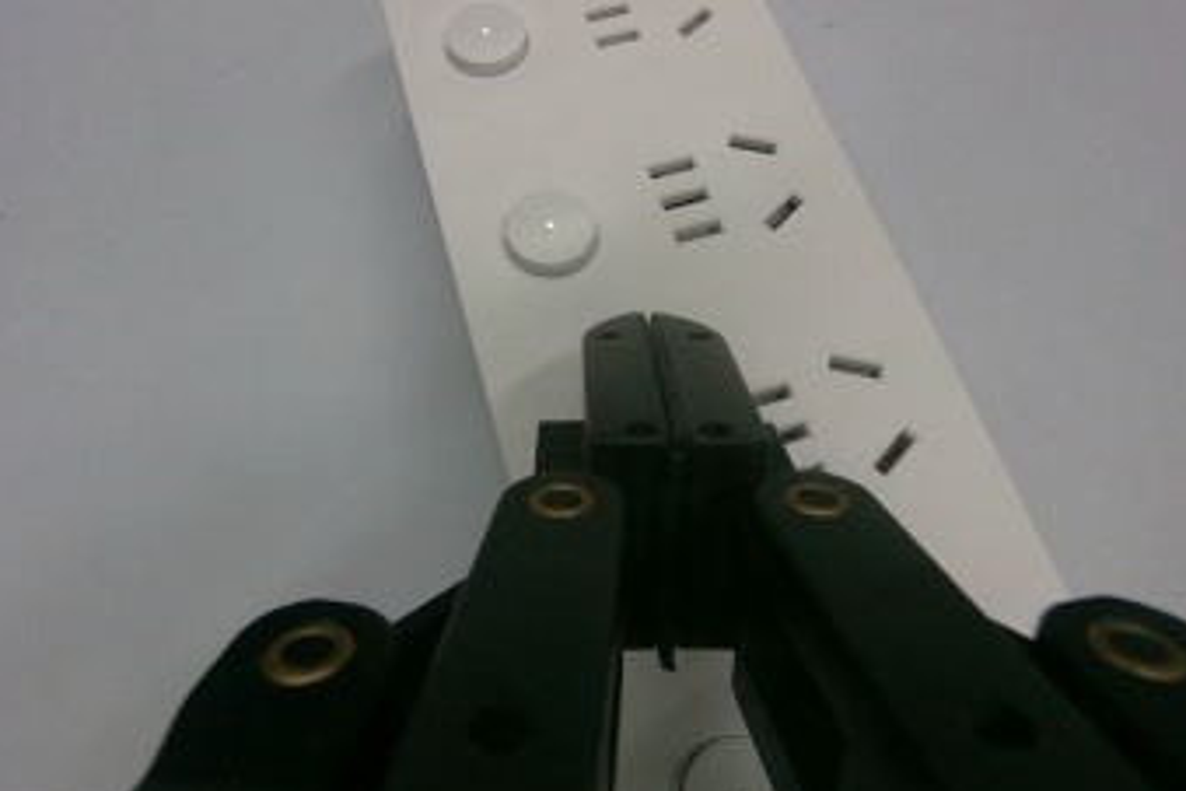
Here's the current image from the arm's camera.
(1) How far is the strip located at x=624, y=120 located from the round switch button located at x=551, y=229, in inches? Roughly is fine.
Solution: 1in
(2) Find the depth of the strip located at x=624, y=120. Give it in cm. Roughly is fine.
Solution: 13cm
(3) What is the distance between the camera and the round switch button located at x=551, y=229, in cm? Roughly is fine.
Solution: 12cm
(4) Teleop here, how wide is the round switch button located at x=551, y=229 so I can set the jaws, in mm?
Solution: 14mm
